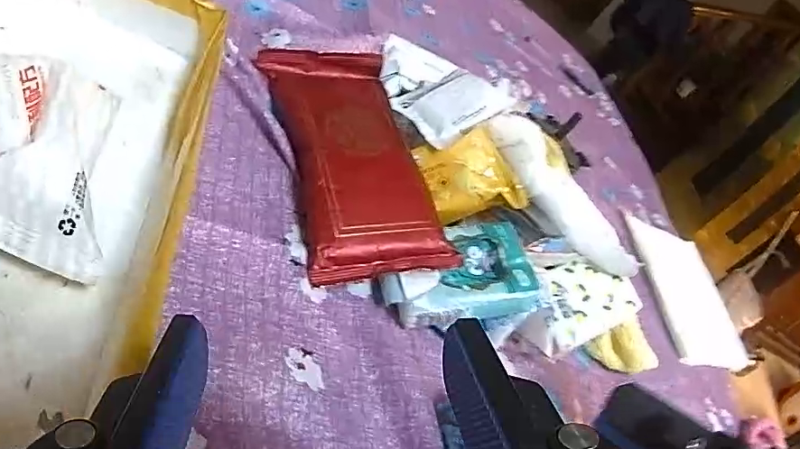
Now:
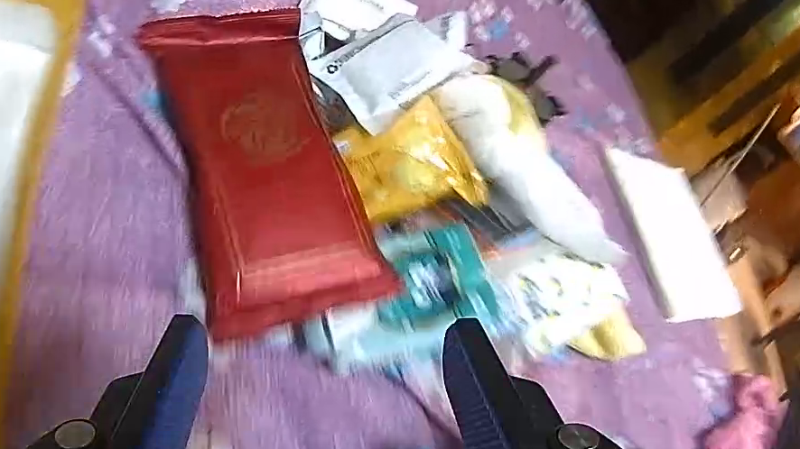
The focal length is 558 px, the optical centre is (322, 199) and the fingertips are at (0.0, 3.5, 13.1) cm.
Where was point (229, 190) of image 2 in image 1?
[331, 171]
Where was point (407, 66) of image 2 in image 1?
[465, 103]
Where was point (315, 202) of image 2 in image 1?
[396, 190]
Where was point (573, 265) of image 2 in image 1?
[597, 276]
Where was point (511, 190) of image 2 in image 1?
[546, 209]
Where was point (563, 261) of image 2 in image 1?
[588, 273]
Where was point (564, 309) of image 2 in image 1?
[589, 311]
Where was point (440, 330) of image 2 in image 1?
[490, 295]
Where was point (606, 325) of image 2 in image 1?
[624, 336]
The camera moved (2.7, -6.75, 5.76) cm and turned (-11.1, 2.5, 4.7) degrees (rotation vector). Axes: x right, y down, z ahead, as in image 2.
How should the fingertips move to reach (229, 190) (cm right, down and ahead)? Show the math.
Same point in image 1: (331, 171)
Lens distortion: small
Without the rotation = (331, 171) rotated by (11.1, -2.5, -4.7) degrees = (300, 61)
Disparity in y = 61 − 190 = -129 px
Pixels from centre = 61 − 199 = -138 px
Depth = (focal length × move down − pixels from centre × move ahead) ÷ disparity = (558 × (-6.75) − (-138) × 5.76) ÷ (-129) = (-3766.5 − (-794.88)) ÷ (-129) = -2971.62 ÷ (-129) = 23.0 cm
Right of the camera = (x − centre x) × depth ÷ focal length = (229 − 322) × 23.0 ÷ 558 = -3.8 cm
Down from the camera = (y − centre y) × depth ÷ focal length = (190 − 199) × 23.0 ÷ 558 = -0.4 cm
Offset = (right, down, depth) − fingertips = (-3.8, -0.4, 23.0) − (0.0, 3.5, 13.1) = (-3.8, -3.9, 9.9) cm
Between the fingers? no
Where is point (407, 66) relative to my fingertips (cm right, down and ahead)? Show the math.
Same point in image 1: (465, 103)
Lens distortion: small
Without the rotation = (465, 103) rotated by (11.1, -2.5, -4.7) degrees = (433, -23)
Disparity in y = -23 − 66 = -89 px
Pixels from centre = -23 − 199 = -222 px
Depth = (focal length × move down − pixels from centre × move ahead) ÷ disparity = (558 × (-6.75) − (-222) × 5.76) ÷ (-89) = (-3766.5 − (-1278.72)) ÷ (-89) = -2487.78 ÷ (-89) = 28.0 cm
Right of the camera ≈ 4.4 cm
Down from the camera ≈ -6.9 cm
Offset = (right, down, depth) − fingertips = (4.4, -6.9, 28.0) − (0.0, 3.5, 13.1) = (4.4, -10.4, 14.9) cm
Between the fingers? no
